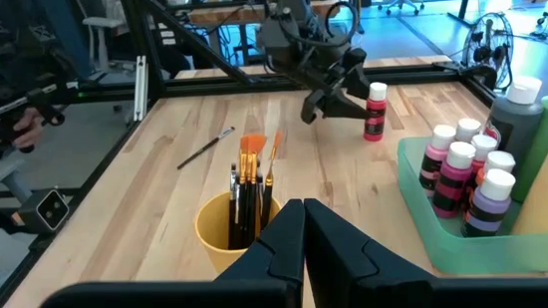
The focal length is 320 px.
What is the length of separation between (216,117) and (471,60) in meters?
2.301

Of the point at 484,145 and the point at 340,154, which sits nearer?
the point at 484,145

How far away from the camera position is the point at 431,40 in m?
3.422

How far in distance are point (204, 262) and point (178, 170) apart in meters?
0.204

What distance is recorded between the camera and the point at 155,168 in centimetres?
55.4

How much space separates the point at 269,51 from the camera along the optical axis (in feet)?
1.685

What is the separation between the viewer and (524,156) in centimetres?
37.9

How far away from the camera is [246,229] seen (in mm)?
319

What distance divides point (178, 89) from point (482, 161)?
662mm

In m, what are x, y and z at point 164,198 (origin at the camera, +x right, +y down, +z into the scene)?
(-0.164, 0.068, 0.487)

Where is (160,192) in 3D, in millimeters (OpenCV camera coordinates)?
(-175, 60, 499)

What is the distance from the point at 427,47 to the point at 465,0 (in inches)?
59.87

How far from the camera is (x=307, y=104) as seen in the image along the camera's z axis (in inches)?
20.47

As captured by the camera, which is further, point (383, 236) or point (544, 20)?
point (544, 20)

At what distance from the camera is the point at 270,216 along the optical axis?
321mm

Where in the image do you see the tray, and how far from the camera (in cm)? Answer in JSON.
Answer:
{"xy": [519, 247], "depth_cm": 30.4}

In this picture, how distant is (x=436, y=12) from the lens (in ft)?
14.322

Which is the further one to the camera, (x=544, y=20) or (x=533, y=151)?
(x=544, y=20)
